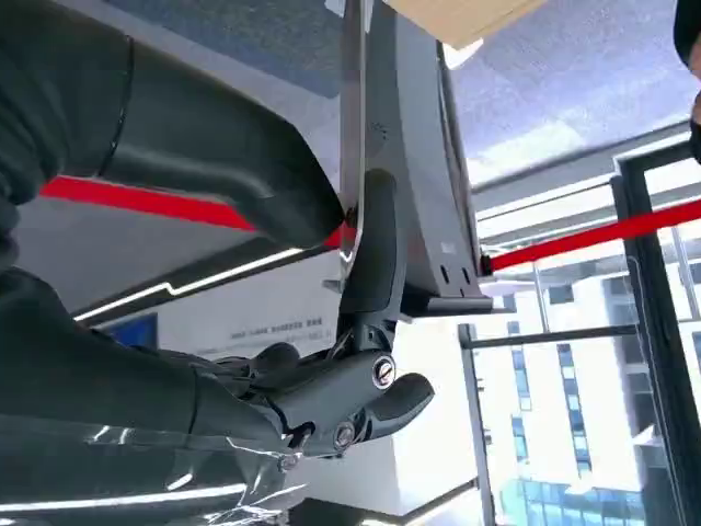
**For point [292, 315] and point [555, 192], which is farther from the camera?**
The farther one is point [292, 315].

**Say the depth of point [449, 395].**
Somewhere near 3.6m.

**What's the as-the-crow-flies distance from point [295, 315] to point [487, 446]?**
Somewhere around 1.9m.

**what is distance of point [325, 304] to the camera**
About 3.7m.

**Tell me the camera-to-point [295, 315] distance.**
Around 3.9m.

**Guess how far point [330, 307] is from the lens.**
Its depth is about 3.7m.

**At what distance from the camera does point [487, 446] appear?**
Around 3.8m.

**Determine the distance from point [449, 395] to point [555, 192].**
Best guess: 1.7m.

